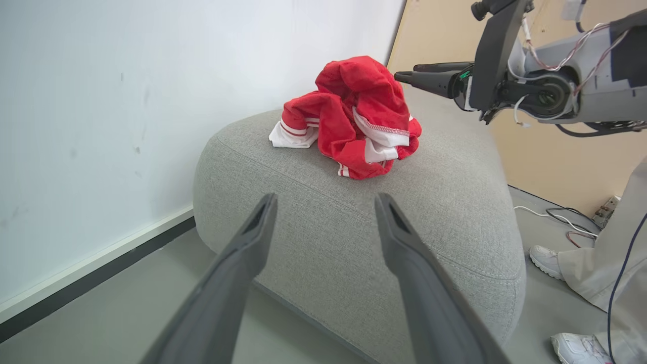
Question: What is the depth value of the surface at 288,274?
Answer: The surface at 288,274 sits about 0.387 m away.

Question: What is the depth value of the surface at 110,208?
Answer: The surface at 110,208 sits about 0.425 m away.

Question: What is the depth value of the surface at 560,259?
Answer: The surface at 560,259 sits about 0.755 m away.

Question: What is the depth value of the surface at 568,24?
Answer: The surface at 568,24 sits about 1.007 m away.

